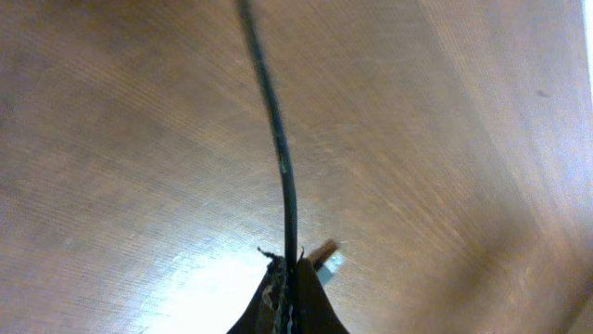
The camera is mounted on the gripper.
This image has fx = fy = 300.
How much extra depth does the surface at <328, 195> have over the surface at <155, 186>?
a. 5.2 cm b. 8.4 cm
a
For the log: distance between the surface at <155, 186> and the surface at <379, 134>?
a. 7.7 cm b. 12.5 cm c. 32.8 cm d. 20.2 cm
b
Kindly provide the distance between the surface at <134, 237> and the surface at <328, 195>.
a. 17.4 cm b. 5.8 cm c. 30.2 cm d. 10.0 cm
d
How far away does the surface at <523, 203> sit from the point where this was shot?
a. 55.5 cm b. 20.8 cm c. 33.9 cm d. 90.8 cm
c
